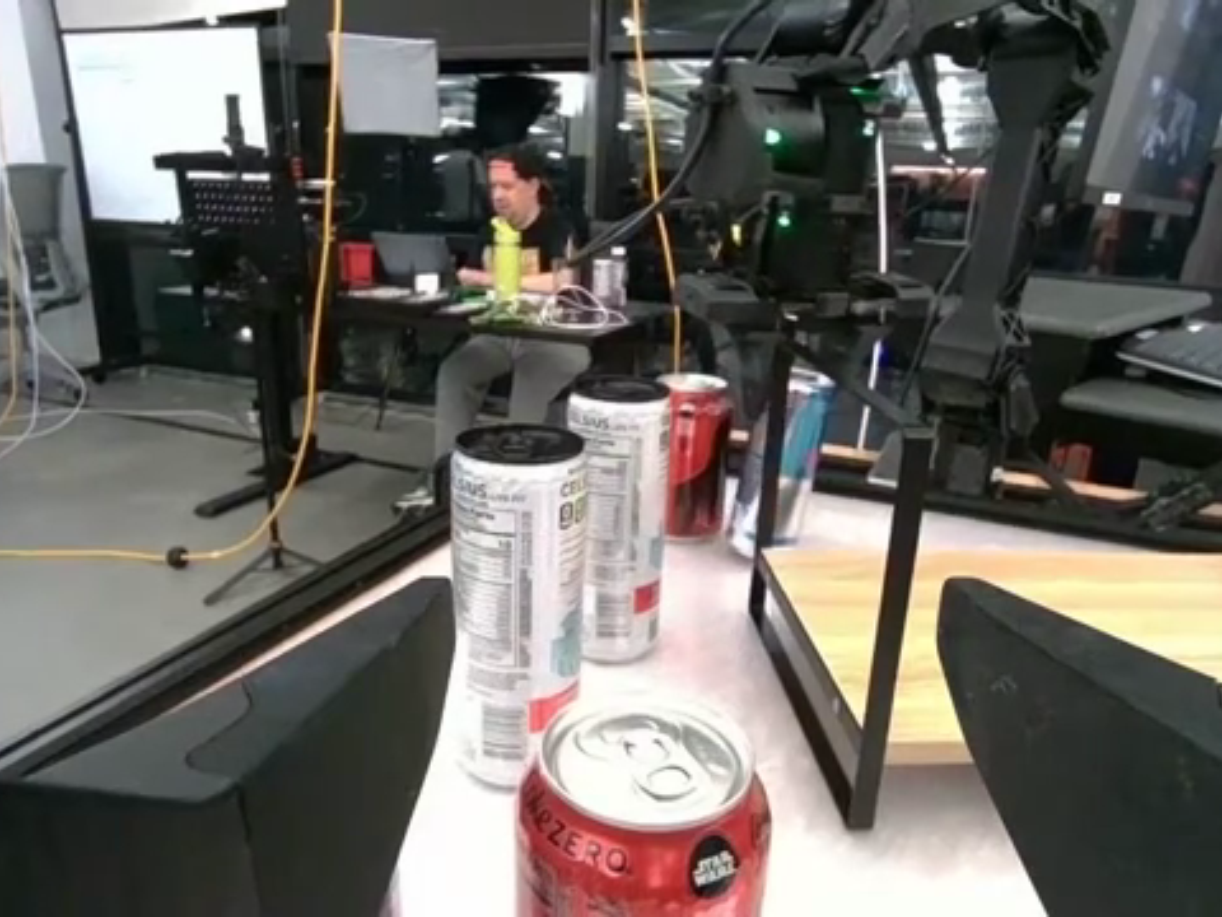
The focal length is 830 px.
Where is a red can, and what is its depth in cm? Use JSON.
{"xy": [642, 813], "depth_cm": 20.8}
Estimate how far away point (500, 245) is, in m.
2.45
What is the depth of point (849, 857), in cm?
34.5
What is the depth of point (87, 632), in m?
2.14
